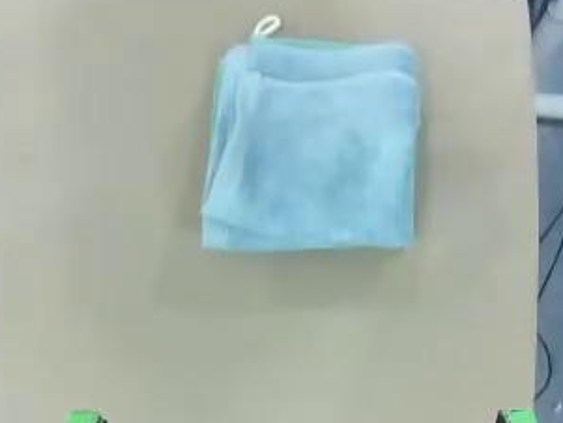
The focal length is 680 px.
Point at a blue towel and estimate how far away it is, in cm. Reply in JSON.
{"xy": [317, 120], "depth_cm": 57.3}
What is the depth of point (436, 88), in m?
0.606
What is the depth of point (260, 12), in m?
0.624
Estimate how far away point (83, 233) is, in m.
0.595
